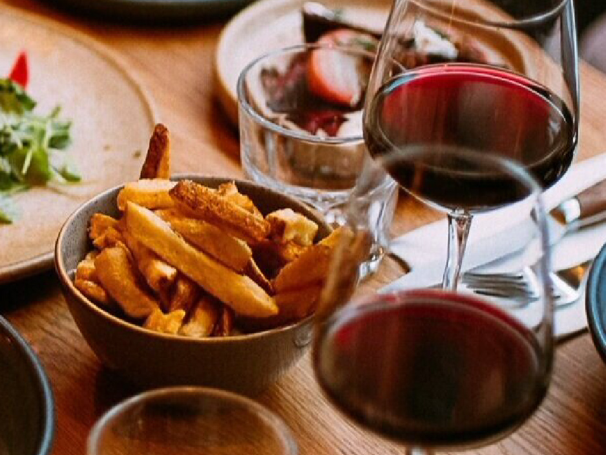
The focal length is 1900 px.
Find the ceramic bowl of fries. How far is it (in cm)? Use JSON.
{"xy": [194, 280], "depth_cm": 79.7}
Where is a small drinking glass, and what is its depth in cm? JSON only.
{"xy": [307, 125], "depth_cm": 95.8}
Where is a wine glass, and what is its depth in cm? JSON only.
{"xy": [477, 75], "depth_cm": 79.5}
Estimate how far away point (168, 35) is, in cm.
110.8
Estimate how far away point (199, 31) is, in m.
1.11
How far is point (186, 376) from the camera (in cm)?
79.7
